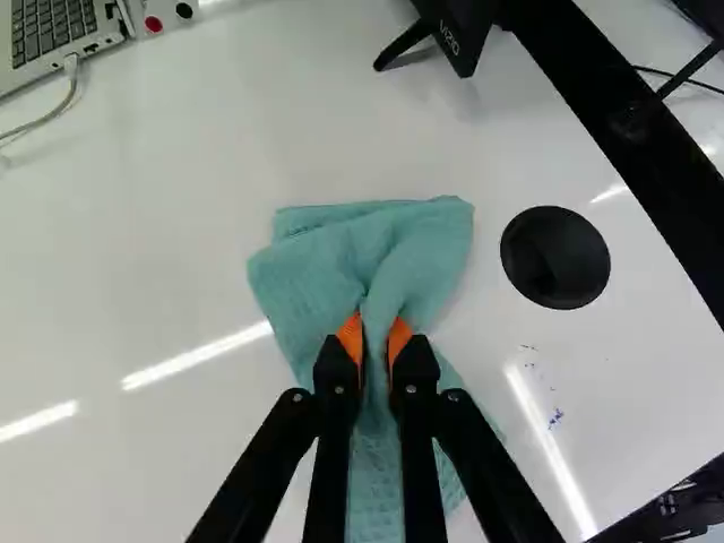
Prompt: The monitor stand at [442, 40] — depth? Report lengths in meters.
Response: 0.215 m

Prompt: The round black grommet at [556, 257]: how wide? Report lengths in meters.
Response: 0.089 m

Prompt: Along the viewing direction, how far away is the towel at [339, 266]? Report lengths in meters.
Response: 0.198 m

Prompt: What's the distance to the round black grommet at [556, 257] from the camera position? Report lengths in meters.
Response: 0.220 m

